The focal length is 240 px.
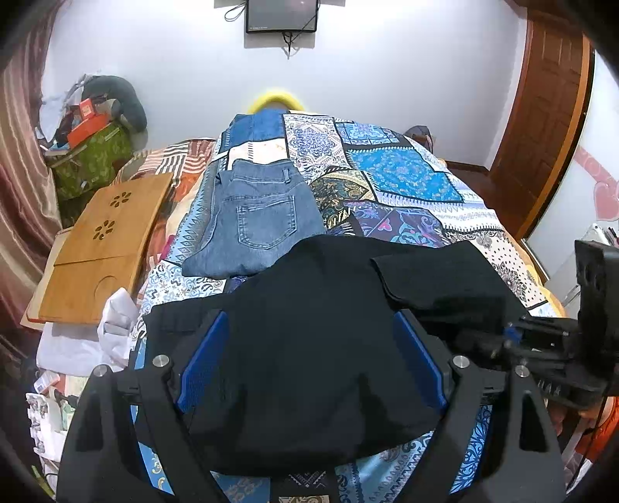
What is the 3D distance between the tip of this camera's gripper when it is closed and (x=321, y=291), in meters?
0.11

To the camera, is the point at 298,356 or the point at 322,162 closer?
the point at 298,356

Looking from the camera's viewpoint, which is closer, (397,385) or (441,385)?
(441,385)

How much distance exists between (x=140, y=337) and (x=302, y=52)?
154.9cm

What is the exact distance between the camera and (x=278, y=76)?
116.0 centimetres

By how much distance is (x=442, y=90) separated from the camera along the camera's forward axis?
4.335 feet

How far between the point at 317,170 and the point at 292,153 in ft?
0.35

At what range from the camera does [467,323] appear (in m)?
0.18

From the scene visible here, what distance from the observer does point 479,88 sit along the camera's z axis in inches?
50.69

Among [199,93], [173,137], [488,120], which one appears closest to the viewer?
[199,93]

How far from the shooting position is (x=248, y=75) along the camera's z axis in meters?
1.11

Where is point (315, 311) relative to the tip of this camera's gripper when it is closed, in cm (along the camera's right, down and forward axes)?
(0.4, 2.4, 9.2)

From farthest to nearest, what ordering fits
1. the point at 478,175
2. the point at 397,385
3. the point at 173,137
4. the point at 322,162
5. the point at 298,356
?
the point at 478,175
the point at 173,137
the point at 322,162
the point at 298,356
the point at 397,385

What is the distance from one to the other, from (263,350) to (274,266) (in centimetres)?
11.9

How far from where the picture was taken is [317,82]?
4.044ft

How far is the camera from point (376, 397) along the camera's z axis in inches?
6.02

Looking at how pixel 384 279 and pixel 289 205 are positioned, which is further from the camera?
pixel 289 205

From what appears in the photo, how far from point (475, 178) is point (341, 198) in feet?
7.11

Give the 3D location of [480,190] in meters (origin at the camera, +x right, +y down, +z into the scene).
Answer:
(1.511, -0.525, 1.686)

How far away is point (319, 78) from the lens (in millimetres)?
1211

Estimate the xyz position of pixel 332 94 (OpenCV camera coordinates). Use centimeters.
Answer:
(13.9, -100.9, 131.2)

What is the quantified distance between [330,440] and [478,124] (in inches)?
97.06

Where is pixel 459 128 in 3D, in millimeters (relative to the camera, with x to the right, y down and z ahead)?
(1303, -1068, 1591)

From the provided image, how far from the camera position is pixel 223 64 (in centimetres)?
102.0

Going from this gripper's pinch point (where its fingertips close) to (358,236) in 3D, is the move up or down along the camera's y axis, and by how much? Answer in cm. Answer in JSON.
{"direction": "up", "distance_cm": 5.4}

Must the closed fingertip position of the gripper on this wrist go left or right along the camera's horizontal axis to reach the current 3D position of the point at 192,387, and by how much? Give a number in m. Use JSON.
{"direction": "left", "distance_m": 0.041}

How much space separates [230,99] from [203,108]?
0.18 meters
